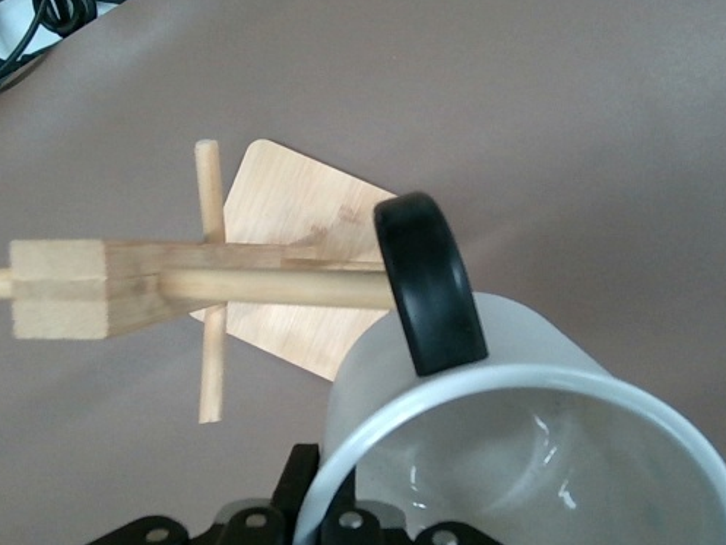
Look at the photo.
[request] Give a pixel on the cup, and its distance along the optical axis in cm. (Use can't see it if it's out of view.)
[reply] (539, 421), 19.8 centimeters
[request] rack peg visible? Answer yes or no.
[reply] yes
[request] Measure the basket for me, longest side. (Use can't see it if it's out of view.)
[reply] can't see it
